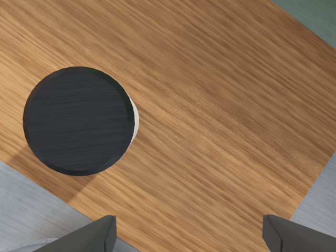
the can relative to gripper	Left 6.2 cm / up 4.2 cm / forward 4.4 cm.
